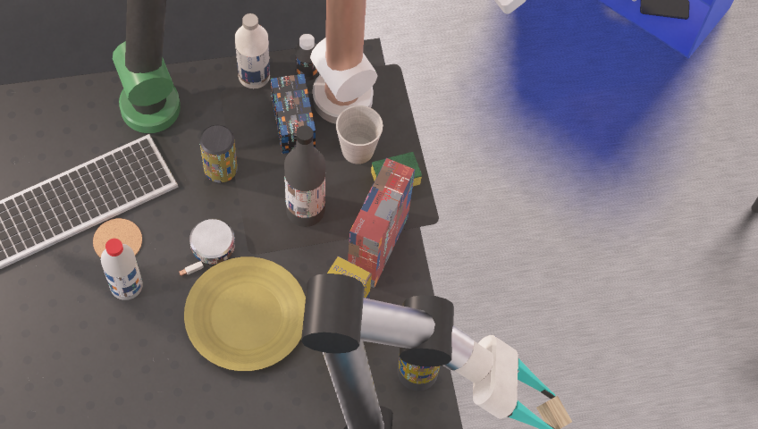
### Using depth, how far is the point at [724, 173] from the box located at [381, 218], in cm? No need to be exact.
162

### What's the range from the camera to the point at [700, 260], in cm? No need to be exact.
353

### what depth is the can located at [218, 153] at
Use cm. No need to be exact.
248

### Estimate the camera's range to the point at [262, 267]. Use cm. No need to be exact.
250

